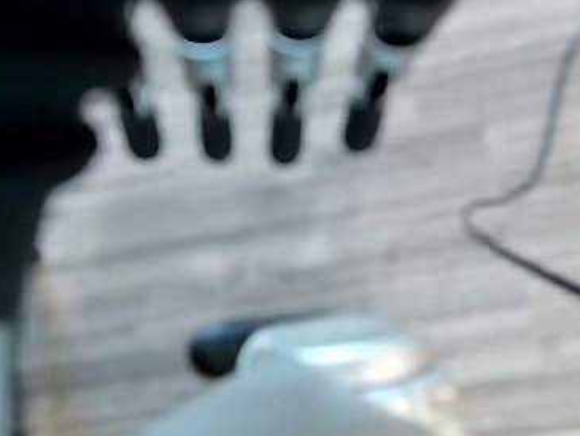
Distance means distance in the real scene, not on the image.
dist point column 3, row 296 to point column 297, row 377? 0.182 m
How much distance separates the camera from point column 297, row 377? 0.244 m
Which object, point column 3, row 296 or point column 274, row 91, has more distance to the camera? point column 274, row 91
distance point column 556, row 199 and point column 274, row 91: 0.558 m
